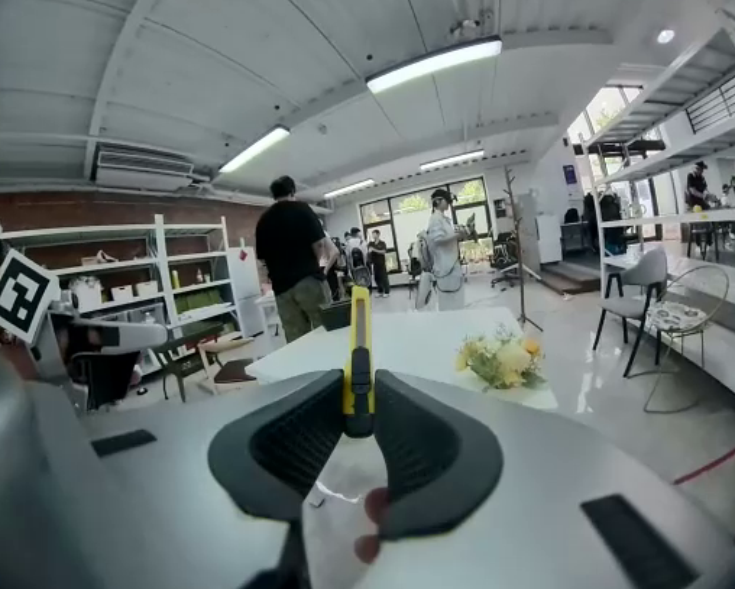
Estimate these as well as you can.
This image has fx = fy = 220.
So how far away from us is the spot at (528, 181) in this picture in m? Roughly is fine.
about 3.8 m
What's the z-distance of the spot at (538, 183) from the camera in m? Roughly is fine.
about 3.8 m
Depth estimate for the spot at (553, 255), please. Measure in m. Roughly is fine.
about 4.0 m
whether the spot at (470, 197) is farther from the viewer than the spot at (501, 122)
yep
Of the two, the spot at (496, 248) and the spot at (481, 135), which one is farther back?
the spot at (496, 248)
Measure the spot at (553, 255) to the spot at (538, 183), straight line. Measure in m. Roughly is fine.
about 1.6 m
